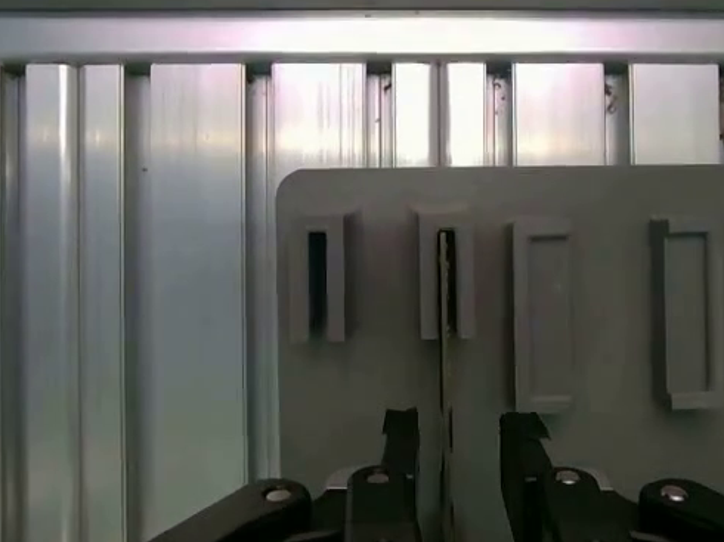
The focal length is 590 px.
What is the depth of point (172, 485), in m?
0.190
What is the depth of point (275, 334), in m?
0.192
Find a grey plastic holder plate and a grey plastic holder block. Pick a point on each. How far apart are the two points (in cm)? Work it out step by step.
Grey plastic holder plate: at (658, 353), depth ≈ 18.4 cm
Grey plastic holder block: at (684, 244), depth ≈ 18.0 cm
Gap across the image ≈ 3.5 cm
Depth gap = 18.4 − 18.0 = 0.4 cm
Straight-line distance = √(gap across the image² + depth gap²) = √(3.5² + 0.4²) = 3.5 cm
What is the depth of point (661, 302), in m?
0.182
